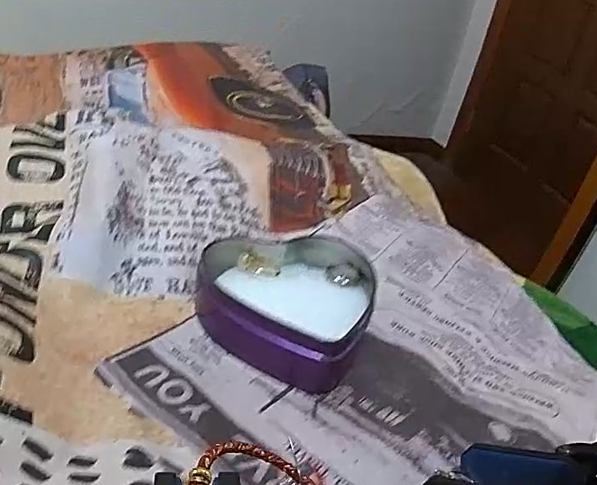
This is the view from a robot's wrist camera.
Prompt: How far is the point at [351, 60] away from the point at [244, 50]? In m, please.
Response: Straight line: 1.128 m.

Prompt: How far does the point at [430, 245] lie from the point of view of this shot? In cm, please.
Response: 39.9 cm.

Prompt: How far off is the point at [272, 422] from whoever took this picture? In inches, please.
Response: I'd say 8.9 in.

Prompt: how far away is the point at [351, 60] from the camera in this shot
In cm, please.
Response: Somewhere near 184.8 cm.

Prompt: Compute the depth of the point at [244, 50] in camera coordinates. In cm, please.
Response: The depth is 82.0 cm.

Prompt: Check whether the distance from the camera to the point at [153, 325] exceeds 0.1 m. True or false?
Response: true

